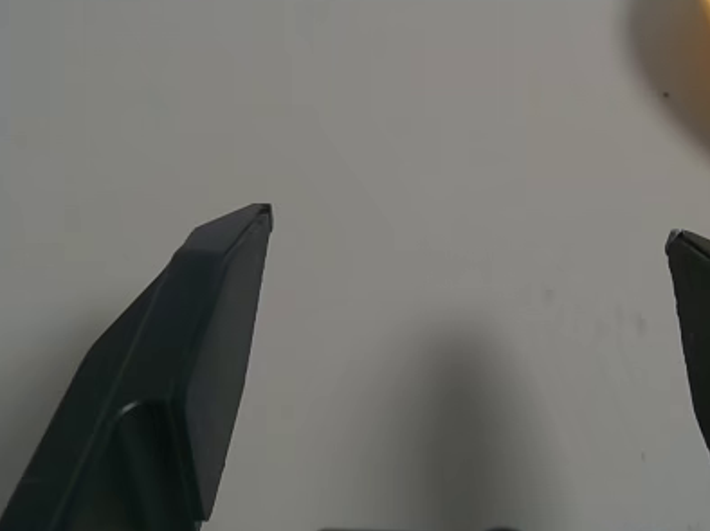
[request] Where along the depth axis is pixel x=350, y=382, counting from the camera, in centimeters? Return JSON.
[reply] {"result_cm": 17.6}
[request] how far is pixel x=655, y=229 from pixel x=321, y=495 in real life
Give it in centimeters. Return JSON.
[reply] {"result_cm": 11.6}
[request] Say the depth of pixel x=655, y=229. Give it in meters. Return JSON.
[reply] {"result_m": 0.196}
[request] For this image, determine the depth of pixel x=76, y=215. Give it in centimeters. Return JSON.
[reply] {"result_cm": 21.6}
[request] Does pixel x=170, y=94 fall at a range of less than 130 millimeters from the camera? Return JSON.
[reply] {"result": false}
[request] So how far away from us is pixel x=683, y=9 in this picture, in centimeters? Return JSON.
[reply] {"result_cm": 25.6}
